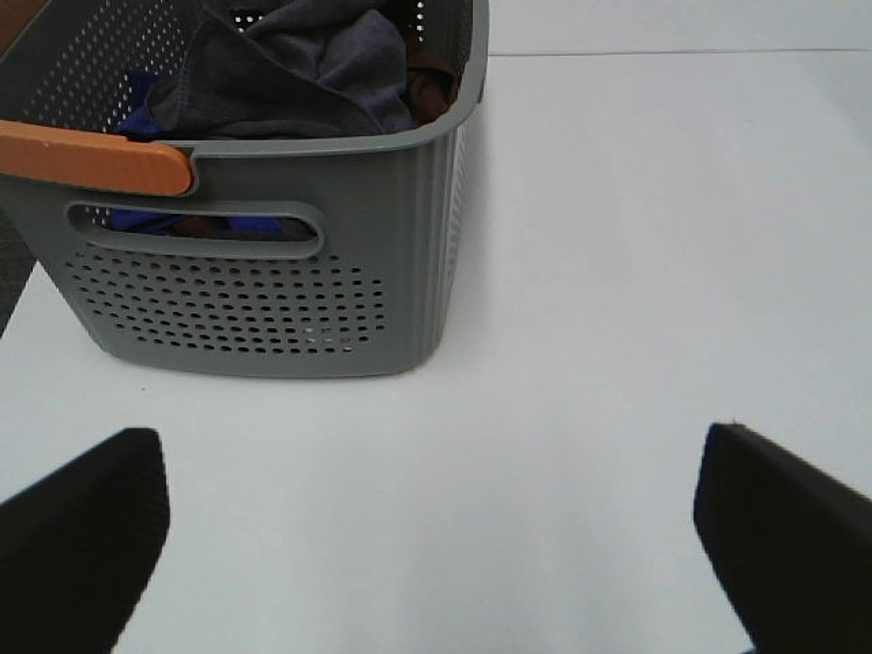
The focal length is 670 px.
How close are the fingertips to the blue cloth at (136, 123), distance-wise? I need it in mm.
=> 439 mm
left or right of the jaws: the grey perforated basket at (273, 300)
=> left
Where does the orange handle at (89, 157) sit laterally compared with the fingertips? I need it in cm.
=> left 14.0 cm
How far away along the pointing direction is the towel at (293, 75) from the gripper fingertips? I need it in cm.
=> 34.1 cm
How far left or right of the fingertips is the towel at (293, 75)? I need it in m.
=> left 0.082 m
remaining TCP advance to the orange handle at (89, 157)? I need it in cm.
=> 18.3 cm
